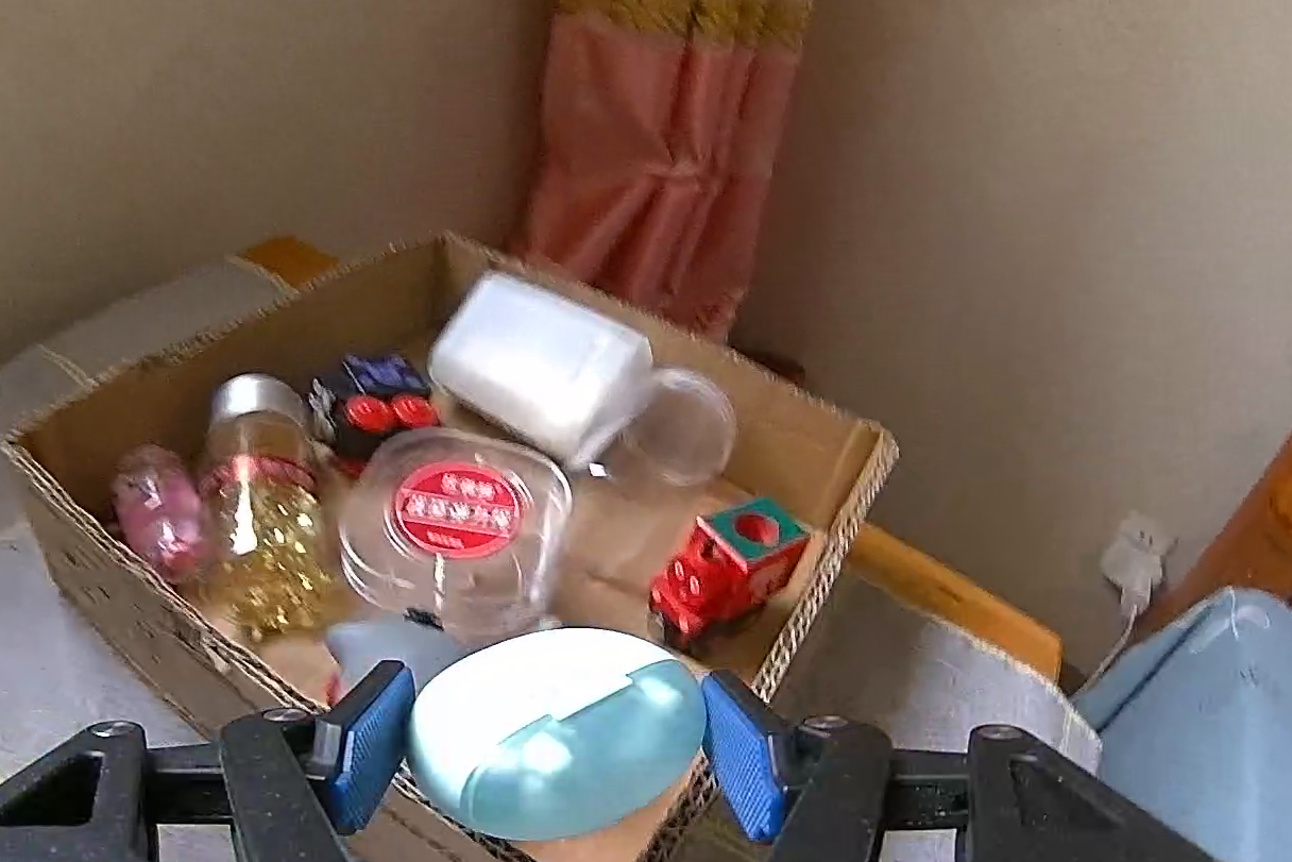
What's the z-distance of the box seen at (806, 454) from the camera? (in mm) 349 millimeters
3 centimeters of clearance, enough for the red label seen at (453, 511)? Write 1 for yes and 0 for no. 0
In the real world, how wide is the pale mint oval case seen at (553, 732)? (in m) 0.047 meters
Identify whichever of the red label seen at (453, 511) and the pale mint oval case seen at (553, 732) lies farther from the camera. the red label
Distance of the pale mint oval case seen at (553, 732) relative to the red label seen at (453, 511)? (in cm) 16.0 centimeters
